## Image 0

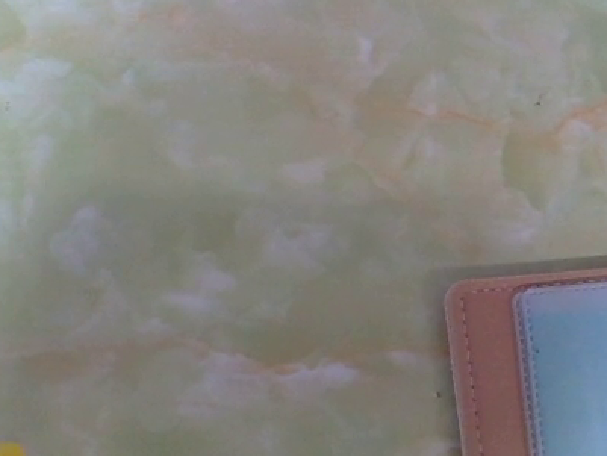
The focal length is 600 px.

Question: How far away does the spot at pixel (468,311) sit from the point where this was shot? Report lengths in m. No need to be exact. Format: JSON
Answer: {"value_m": 0.14}

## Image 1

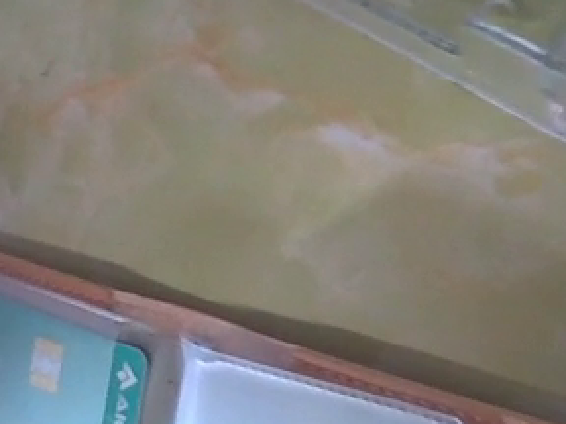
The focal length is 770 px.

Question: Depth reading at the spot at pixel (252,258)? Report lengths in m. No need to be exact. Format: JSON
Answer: {"value_m": 0.15}

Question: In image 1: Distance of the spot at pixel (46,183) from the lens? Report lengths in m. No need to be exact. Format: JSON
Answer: {"value_m": 0.18}

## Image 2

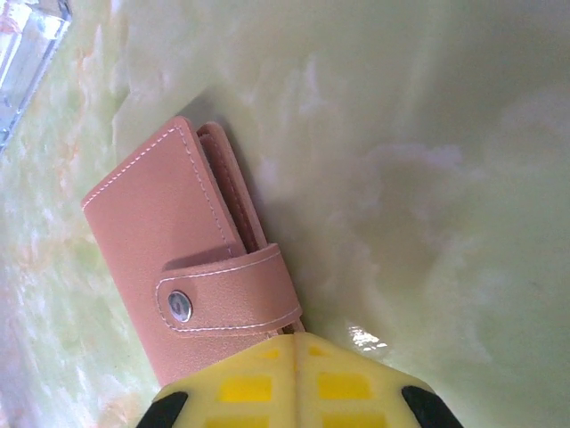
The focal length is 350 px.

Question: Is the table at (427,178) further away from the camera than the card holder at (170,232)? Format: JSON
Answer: {"value": false}

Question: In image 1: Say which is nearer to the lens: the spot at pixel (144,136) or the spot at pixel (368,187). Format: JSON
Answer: {"value": "spot at pixel (368,187)"}

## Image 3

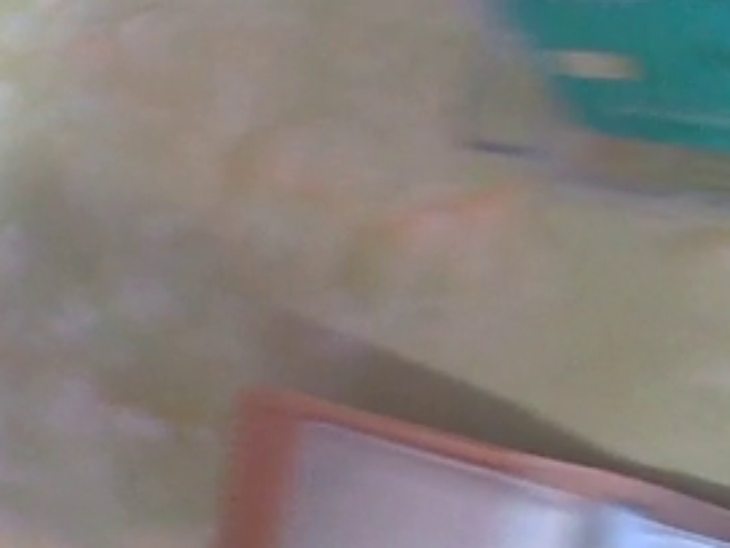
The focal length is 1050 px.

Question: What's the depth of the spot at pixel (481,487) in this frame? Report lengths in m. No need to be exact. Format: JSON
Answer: {"value_m": 0.21}

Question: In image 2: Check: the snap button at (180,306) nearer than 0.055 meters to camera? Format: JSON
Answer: {"value": false}

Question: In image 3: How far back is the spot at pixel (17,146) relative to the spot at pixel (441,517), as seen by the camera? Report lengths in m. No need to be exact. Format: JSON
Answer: {"value_m": 0.06}

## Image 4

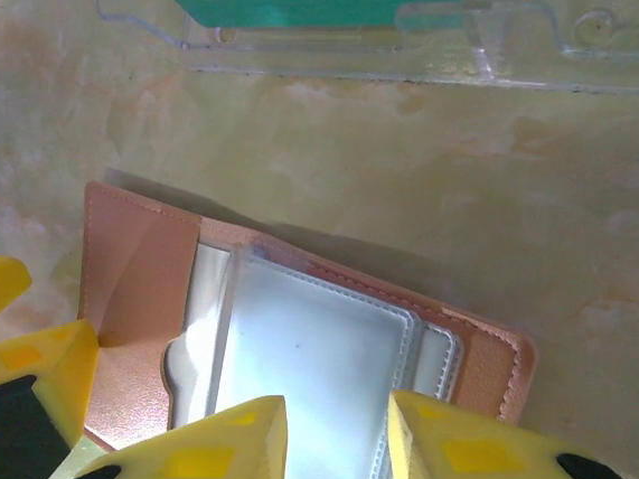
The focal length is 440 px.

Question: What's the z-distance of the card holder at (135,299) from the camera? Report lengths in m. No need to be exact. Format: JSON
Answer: {"value_m": 0.16}

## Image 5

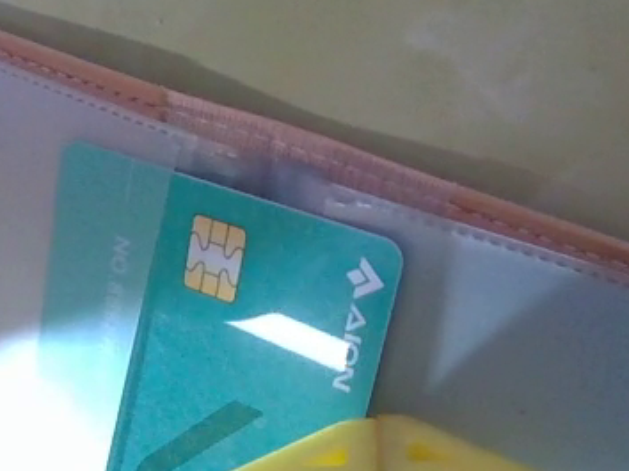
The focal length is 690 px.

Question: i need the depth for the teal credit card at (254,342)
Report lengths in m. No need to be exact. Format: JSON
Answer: {"value_m": 0.11}

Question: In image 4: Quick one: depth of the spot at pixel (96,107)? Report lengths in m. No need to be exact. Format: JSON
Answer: {"value_m": 0.17}

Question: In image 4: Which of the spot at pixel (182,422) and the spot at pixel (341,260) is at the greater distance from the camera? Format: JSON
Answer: {"value": "spot at pixel (182,422)"}

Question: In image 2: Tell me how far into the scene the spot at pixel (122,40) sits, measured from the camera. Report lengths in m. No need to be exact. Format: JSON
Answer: {"value_m": 0.13}

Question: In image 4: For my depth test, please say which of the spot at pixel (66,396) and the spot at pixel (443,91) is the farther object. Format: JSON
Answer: {"value": "spot at pixel (66,396)"}

